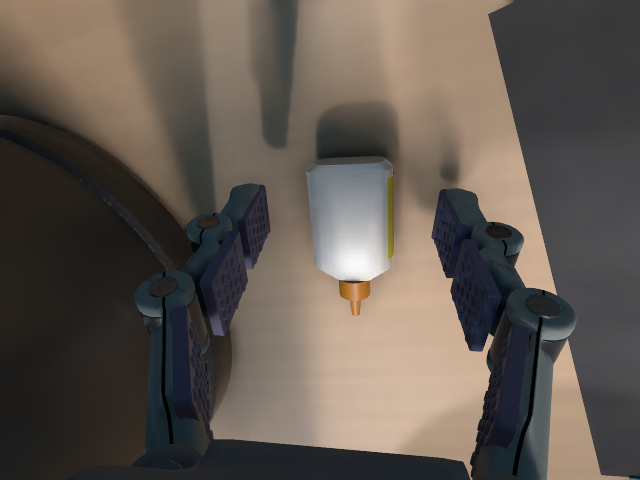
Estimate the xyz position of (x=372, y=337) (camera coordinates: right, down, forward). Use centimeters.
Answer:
(2.9, 5.3, 20.0)

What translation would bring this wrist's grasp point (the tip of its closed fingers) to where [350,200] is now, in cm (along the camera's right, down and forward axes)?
(0.1, -1.2, 1.2)

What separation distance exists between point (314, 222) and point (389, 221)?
0.032 m

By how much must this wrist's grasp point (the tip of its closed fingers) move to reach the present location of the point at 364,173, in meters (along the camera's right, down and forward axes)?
(0.007, -0.022, 0.007)

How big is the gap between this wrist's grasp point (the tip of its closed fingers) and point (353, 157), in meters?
0.039

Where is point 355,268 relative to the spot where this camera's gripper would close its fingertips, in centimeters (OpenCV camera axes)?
(0.5, 1.7, 2.3)

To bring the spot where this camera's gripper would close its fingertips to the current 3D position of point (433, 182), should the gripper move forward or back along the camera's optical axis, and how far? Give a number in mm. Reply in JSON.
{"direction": "forward", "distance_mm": 22}

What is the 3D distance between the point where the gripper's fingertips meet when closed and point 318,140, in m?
0.049

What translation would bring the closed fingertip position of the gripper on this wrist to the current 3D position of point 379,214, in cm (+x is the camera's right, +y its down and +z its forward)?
(1.4, -0.7, 1.3)

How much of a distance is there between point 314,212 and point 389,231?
33 millimetres

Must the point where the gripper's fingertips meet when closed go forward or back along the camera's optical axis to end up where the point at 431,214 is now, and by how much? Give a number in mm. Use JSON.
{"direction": "forward", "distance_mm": 27}

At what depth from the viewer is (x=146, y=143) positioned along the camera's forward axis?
183mm

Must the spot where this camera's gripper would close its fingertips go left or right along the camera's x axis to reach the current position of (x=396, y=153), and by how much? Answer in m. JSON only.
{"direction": "right", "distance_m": 0.022}

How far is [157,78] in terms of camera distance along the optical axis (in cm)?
16.9

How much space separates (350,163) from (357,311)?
0.074 metres

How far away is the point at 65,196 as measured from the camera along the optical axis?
0.512ft

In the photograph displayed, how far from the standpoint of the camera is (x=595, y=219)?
15.0cm

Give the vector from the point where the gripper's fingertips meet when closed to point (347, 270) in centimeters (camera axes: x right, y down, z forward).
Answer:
(0.1, 1.8, 2.5)

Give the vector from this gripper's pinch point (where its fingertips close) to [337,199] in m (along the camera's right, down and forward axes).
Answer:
(-0.004, -0.013, 0.013)

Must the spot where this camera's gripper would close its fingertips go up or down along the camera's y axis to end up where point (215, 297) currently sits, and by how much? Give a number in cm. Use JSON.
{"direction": "down", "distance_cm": 2.0}
